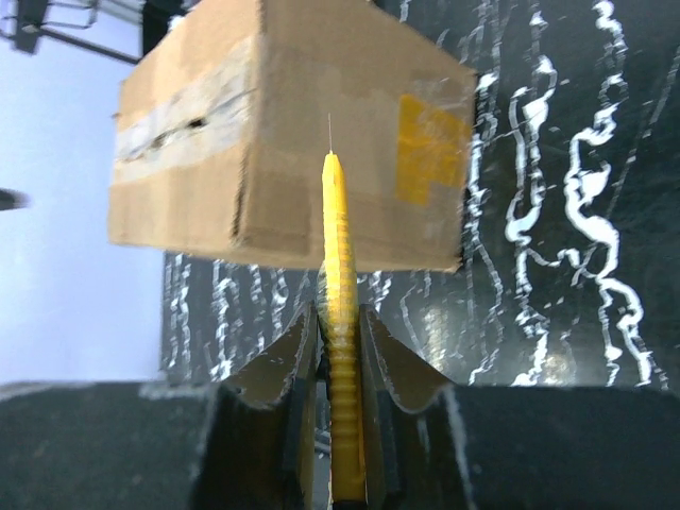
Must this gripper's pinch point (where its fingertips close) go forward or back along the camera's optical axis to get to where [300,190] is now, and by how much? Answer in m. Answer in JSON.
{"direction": "forward", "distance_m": 0.056}

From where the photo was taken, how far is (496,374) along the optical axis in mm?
280

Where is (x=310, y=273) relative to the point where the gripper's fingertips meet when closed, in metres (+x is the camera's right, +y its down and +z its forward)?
(-0.033, -0.005, 0.288)

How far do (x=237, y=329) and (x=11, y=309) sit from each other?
0.408 meters

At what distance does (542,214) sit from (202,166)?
0.682 feet

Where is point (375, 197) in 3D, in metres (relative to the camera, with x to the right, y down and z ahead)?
(0.018, -0.036, 0.239)

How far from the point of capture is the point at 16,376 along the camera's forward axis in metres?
0.655

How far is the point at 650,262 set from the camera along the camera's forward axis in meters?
0.220

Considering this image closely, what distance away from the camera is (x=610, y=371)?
23.1 cm

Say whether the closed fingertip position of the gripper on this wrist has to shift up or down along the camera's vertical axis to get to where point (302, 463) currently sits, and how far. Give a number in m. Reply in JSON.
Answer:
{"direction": "down", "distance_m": 0.017}

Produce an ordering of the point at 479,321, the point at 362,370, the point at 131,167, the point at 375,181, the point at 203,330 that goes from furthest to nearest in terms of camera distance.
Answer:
1. the point at 203,330
2. the point at 131,167
3. the point at 479,321
4. the point at 375,181
5. the point at 362,370

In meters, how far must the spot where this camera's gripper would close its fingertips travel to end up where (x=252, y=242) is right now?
0.066

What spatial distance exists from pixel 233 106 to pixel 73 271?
0.673m

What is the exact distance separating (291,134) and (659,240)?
7.85 inches

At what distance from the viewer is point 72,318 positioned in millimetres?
712

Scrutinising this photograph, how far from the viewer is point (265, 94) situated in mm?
189

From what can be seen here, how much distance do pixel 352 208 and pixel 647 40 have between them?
188 millimetres

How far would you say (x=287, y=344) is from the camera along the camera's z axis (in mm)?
104

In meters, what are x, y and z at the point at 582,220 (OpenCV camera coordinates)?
(0.142, -0.023, 0.246)

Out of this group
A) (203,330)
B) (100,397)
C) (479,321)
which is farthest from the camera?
(203,330)

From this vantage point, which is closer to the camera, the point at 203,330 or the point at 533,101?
the point at 533,101

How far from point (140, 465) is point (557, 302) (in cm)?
26.8

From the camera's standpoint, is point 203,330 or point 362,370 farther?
point 203,330

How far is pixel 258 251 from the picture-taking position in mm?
201

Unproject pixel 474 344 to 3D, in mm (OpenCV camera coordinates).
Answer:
(92, 60, 295)

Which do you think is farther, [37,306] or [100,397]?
[37,306]

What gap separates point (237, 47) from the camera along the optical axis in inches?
7.89
